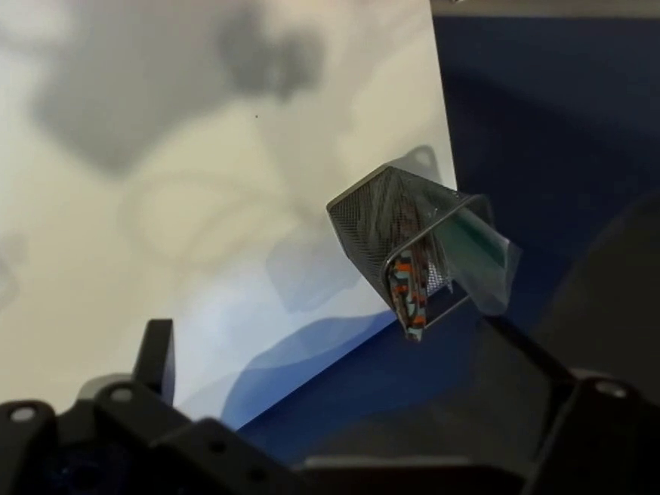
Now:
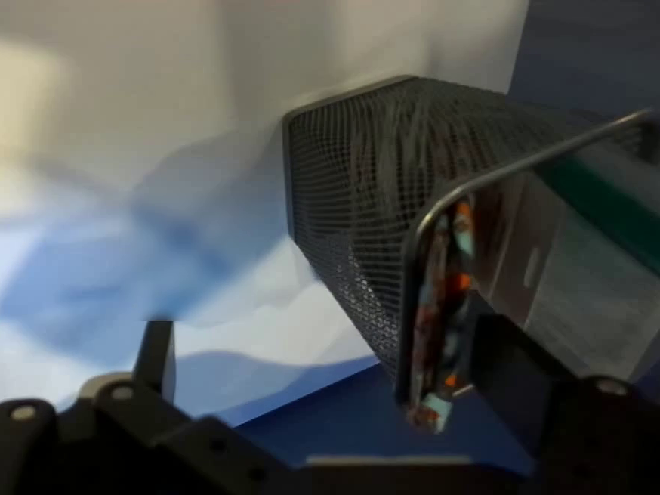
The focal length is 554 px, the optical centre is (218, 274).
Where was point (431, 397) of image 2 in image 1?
[410, 329]
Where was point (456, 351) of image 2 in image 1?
[415, 308]
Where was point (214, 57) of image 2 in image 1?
[290, 196]
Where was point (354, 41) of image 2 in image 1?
[354, 161]
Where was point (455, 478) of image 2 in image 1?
on the gripper
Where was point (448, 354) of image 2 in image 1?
[412, 310]
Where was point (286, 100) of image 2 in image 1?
[328, 197]
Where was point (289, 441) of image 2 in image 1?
[375, 356]
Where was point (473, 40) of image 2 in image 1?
[420, 132]
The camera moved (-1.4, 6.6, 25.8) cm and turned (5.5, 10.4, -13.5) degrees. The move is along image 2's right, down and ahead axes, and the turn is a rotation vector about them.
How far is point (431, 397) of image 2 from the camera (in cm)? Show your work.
In image 1: (410, 329)
Lens distortion: small
Corrected for the turn = (410, 329) rotated by (-5.5, -10.4, 13.5) degrees = (283, 410)
Disparity in x = 283 - 431 = -148 px
Pixels from centre = 283 - 218 = 65 px
Depth = (focal length * move right - pixels from centre * move ahead) / disparity = (554 * (-1.4) - 65 * 25.8) / (-148) = (-775.6 - 1677) / (-148) = -2452.6 / (-148) = 16.6 cm
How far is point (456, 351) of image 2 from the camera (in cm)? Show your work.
In image 1: (415, 308)
Lens distortion: small
Corrected for the turn = (415, 308) rotated by (-5.5, -10.4, 13.5) degrees = (291, 391)
Disparity in x = 291 - 456 = -165 px
Pixels from centre = 291 - 218 = 73 px
Depth = (focal length * move right - pixels from centre * move ahead) / disparity = (554 * (-1.4) - 73 * 25.8) / (-165) = (-775.6 - 1883.4) / (-165) = -2659 / (-165) = 16.1 cm
